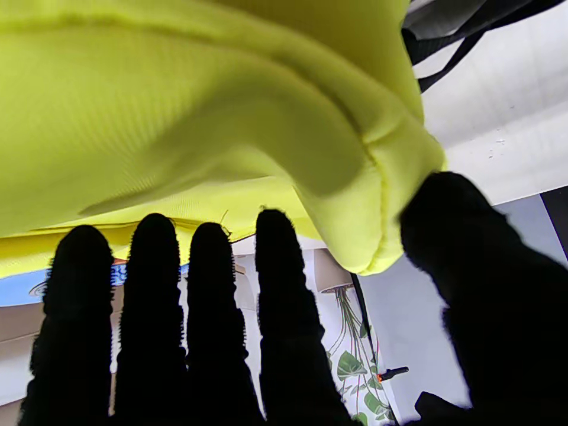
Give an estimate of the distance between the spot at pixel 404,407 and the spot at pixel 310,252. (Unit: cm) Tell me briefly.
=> 52.0 cm or so.
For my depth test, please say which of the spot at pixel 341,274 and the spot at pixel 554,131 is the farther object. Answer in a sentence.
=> The spot at pixel 341,274 is further away.
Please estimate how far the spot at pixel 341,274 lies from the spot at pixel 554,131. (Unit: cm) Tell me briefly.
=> 78.2 cm
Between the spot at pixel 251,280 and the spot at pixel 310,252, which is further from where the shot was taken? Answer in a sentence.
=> The farther one is the spot at pixel 310,252.
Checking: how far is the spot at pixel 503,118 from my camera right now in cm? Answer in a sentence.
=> It's about 26.6 cm away.
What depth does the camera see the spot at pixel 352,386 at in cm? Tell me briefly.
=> Roughly 93.8 cm.
